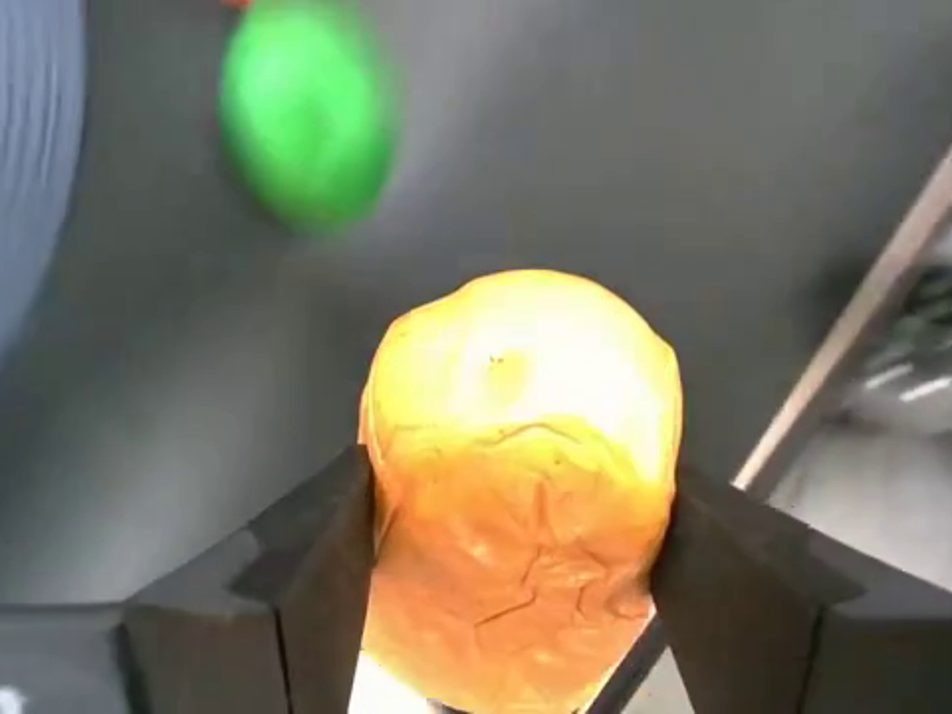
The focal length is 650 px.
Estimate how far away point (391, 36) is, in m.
0.248
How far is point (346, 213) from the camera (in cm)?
22.9
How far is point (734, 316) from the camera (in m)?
0.320
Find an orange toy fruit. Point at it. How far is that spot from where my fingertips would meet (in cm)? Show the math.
Where the fingertips would meet: at (507, 475), depth ≈ 11.0 cm
Orange toy fruit: at (524, 467), depth ≈ 8.2 cm
Forward = object depth − fingertip depth = 8.2 − 11.0 = -2.8 cm
Right of the fingertips ≈ 0.0 cm
Down from the fingertips ≈ -0.6 cm
Distance = √(forward² + right² + down²) = √((-2.8)² + 0.0² + (-0.6)²) = 2.9 cm
